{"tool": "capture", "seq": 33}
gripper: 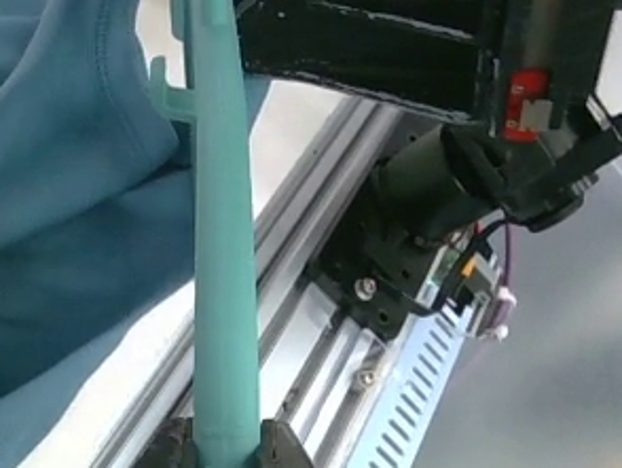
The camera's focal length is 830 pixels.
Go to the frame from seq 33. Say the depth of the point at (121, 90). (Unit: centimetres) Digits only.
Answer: 28
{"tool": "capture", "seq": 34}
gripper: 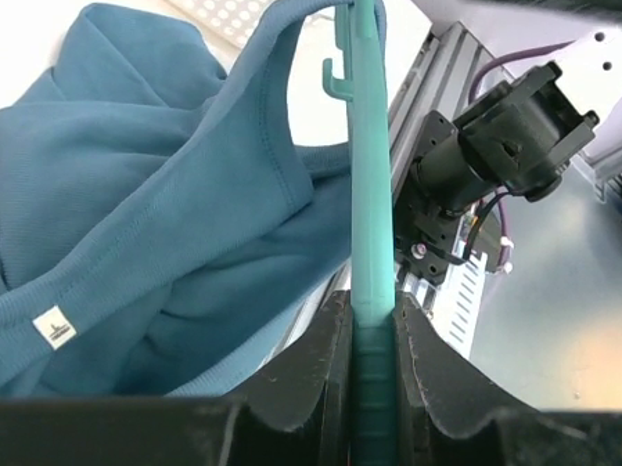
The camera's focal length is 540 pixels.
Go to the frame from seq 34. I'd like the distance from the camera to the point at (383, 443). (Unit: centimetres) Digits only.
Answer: 11
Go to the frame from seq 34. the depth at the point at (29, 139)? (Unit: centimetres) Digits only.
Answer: 27
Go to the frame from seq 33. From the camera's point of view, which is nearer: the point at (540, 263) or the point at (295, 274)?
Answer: point at (295, 274)
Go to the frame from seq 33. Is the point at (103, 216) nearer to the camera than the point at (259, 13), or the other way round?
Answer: point at (259, 13)
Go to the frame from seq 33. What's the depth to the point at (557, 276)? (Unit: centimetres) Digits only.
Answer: 65
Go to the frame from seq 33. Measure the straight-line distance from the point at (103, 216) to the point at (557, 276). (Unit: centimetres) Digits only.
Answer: 44
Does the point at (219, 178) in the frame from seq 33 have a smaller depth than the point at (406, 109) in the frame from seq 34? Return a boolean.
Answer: true
